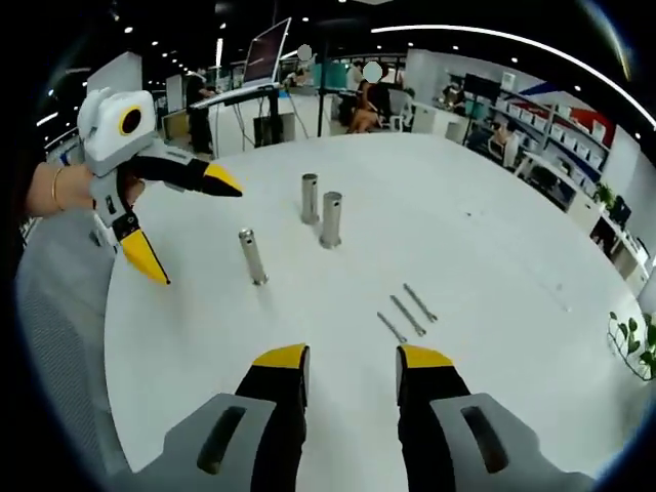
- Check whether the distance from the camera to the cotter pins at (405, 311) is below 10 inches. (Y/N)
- Y
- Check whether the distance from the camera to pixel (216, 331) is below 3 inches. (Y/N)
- N
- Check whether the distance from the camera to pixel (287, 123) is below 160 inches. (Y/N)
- Y
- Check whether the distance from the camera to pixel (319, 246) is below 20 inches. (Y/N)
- Y
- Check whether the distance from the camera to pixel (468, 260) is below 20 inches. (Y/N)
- Y
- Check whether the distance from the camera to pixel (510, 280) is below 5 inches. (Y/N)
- N
